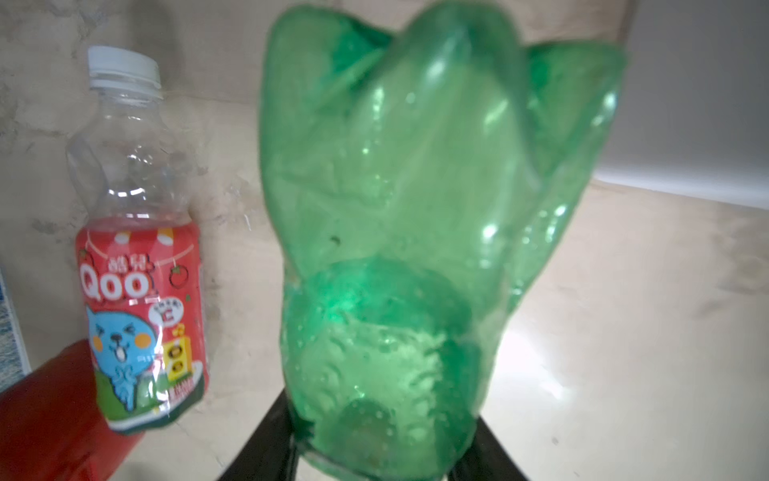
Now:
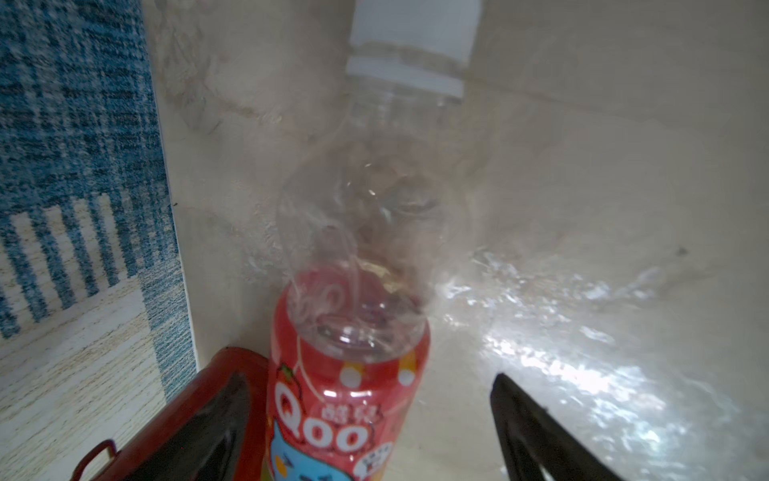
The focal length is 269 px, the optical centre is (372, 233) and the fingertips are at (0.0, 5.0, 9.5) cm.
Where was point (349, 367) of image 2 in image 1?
[120, 233]
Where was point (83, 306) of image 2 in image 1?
out of view
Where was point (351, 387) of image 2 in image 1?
[123, 243]
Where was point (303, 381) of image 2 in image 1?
[93, 251]
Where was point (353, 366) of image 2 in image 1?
[122, 232]
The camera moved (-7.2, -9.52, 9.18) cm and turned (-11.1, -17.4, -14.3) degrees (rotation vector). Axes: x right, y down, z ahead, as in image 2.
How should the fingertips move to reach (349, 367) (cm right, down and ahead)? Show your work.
Same point in image 1: (120, 233)
Lens distortion: small
With the camera's turn undone = (120, 233) rotated by (11.1, 17.4, 14.3) degrees = (248, 142)
Shift in y = 142 - 367 = -225 px
Pixels from centre = 142 - 233 = -91 px
Depth = (focal length × move down - pixels from centre × move ahead) / shift = (269 × (-9.52) - (-91) × 9.18) / (-225) = (-2560.88 - (-835.38)) / (-225) = -1725.5 / (-225) = 7.7 cm
Right of the camera ≈ -0.6 cm
Down from the camera ≈ 3.5 cm
From the fingertips = (right, down, depth) - fingertips = (-0.6, 3.5, 7.7) - (0.0, 5.0, 9.5) = (-0.6, -1.5, -1.8) cm
If I closed now, would that point be between the fingertips? no
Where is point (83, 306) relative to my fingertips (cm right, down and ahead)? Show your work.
Same point in image 1: out of view, so can't triangulate
Depth ≈ 18.9 cm
Right of the camera ≈ -20.4 cm
Down from the camera ≈ 4.8 cm
From the fingertips = (right, down, depth) - fingertips = (-20.4, 4.8, 18.9) - (0.0, 5.0, 9.5) = (-20.4, -0.2, 9.4) cm
If I closed now, would that point be between the fingertips? no
